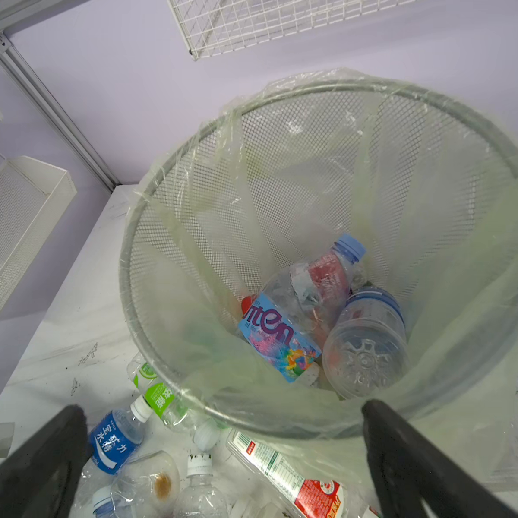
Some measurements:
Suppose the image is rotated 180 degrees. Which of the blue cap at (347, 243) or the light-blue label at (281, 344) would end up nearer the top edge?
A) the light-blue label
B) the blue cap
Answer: A) the light-blue label
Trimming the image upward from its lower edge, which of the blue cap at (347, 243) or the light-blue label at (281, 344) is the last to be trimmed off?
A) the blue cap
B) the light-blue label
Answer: A) the blue cap
